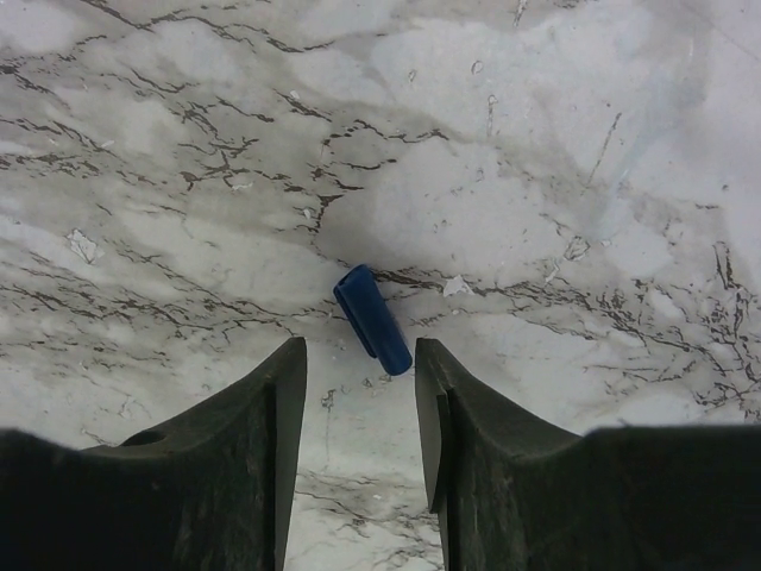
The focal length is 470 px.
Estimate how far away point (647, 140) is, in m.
0.145
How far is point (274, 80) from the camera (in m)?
0.131
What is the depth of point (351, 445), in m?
0.192
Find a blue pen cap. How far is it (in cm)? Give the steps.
Location: (360, 300)
Endpoints: (356, 331), (390, 314)
Size in pixels = sqrt((390 - 356)^2 + (331 - 314)^2) = 38 px
Actual size: about 1.3 cm
Distance = focal length * actual size / size in pixels = 470 * 1.3 / 38 = 16.1 cm
